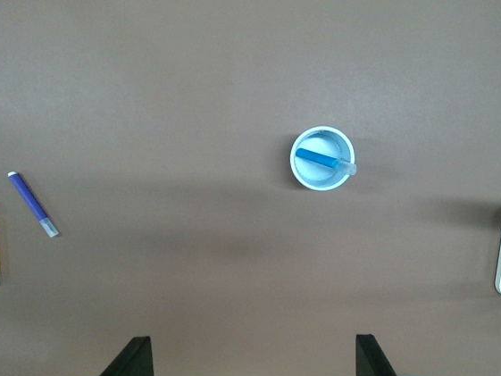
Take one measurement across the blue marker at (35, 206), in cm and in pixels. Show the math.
Actual size ≈ 13.1 cm
Edges: (11, 172), (55, 235)
Apparent size = √((55 − 11)² + (235 − 172)²) = 77 px
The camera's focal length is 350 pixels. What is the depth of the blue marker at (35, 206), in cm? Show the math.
Depth = focal length × actual size / apparent size = 350 × 13.1 / 77 = 59.5 cm
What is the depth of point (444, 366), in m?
0.651
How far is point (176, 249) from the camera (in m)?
0.630
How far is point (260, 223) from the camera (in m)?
0.611
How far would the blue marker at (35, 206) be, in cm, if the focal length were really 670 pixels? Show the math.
Depth = focal length × actual size / apparent size = 670 × 13.1 / 77 = 114.0 cm
